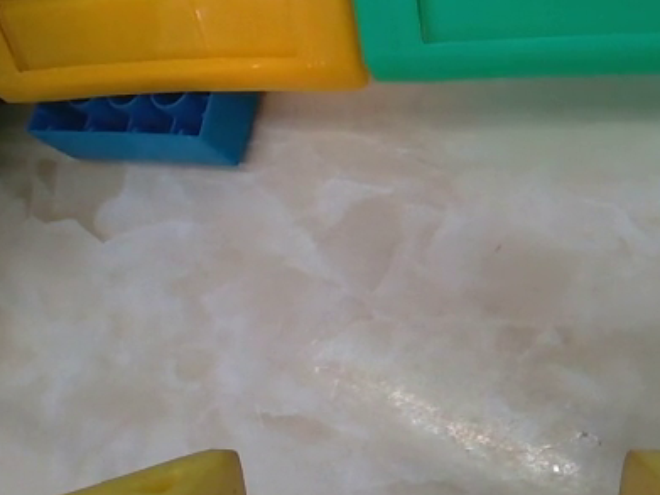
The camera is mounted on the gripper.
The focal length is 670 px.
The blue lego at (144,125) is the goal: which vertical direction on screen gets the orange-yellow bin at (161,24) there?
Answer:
down
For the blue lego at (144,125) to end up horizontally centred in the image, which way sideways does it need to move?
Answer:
right
